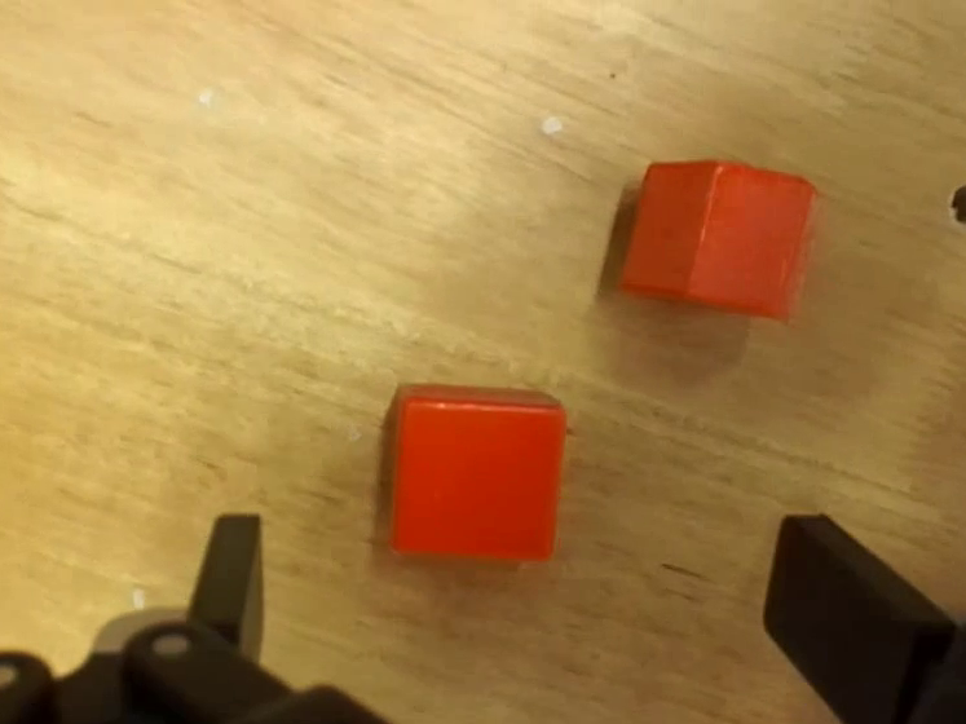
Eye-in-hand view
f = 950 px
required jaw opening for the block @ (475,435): 3.8 cm
